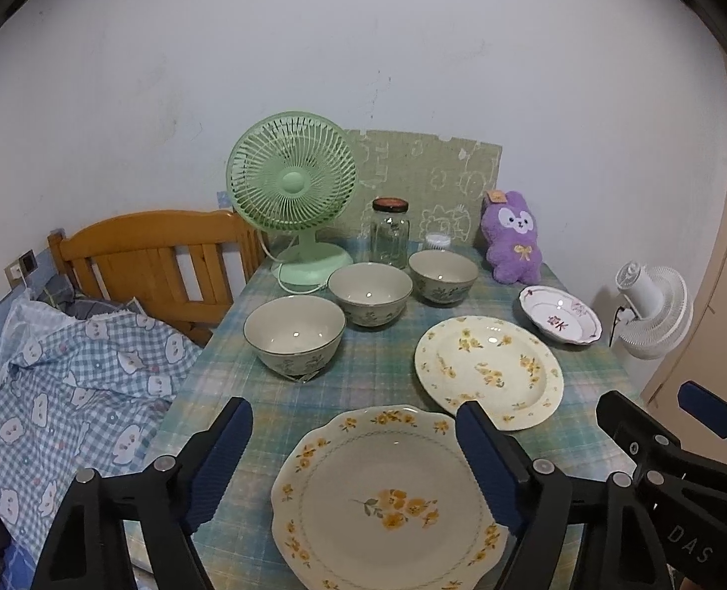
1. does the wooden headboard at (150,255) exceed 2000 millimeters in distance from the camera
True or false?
false
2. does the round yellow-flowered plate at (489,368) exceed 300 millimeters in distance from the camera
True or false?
true
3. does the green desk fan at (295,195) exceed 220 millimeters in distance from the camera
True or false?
true
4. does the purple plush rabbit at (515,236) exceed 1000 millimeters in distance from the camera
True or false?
false
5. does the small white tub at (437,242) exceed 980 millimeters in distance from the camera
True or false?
false
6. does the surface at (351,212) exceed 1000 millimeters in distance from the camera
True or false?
false
